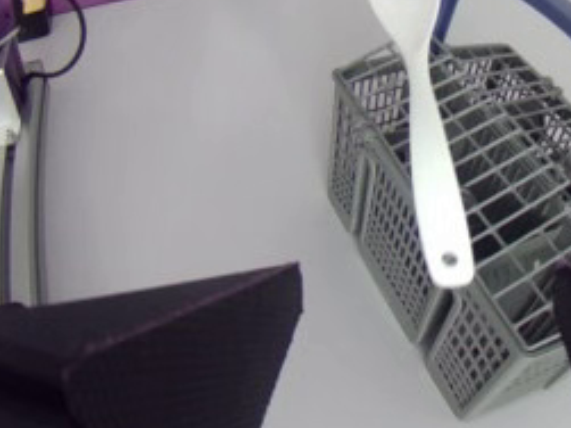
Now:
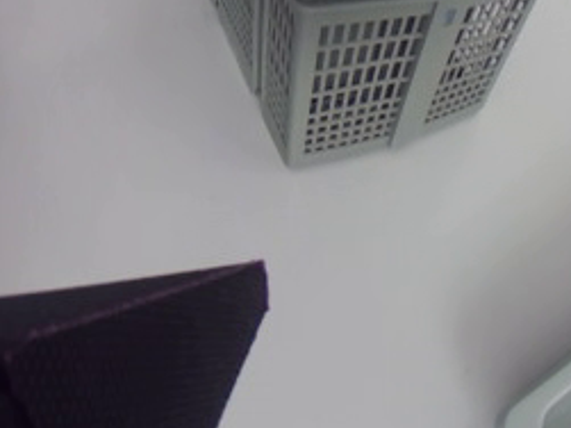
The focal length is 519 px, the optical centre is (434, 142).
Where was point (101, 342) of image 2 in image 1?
on the gripper
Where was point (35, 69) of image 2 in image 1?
hidden
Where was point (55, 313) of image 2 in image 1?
on the gripper
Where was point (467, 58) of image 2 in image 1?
out of view
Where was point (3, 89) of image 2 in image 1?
hidden
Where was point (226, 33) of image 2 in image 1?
[370, 269]
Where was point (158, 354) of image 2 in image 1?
on the gripper
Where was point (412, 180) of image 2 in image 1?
[562, 415]
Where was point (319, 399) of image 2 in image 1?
out of view
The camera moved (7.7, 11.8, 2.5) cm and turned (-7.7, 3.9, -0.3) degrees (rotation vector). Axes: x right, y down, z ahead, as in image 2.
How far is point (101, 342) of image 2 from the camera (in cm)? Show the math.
Same point in image 1: it moves with the camera, so can't triangulate
Depth ≈ 4.8 cm
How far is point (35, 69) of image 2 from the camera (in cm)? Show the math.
Same point in image 1: hidden, so can't triangulate
Depth ≈ 27.9 cm
